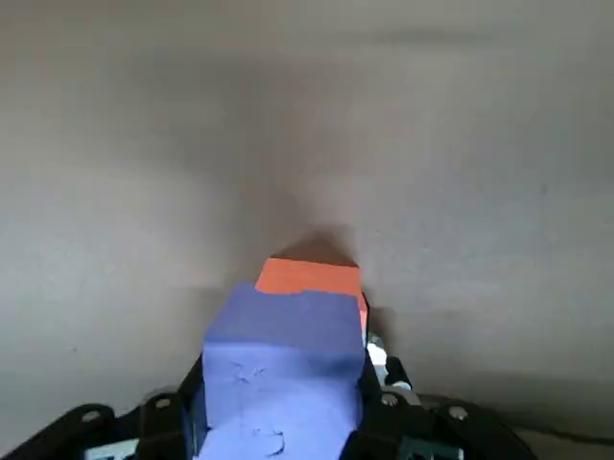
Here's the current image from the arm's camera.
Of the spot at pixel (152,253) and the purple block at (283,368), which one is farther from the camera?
The spot at pixel (152,253).
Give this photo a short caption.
Gripper with colourful blocks over a plain surface
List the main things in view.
Purple block, orange object, black gripper, pale surface, dark cable
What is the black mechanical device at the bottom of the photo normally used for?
It is used for gripping and holding objects.
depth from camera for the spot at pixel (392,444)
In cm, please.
8.2 cm.
